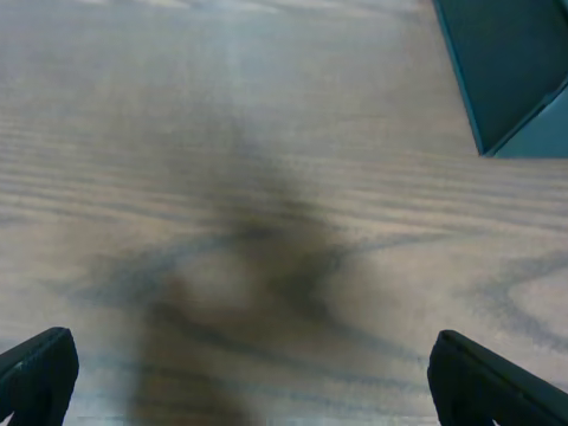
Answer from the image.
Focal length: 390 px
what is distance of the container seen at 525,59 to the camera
Measured from the camera, the container seen at 525,59 is 223 millimetres away.
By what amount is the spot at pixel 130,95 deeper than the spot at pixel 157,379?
Relative to the camera, the spot at pixel 130,95 is deeper than the spot at pixel 157,379 by 65 millimetres.
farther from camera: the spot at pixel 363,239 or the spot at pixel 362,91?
In this photo, of the spot at pixel 363,239 and the spot at pixel 362,91, the more distant one is the spot at pixel 362,91.
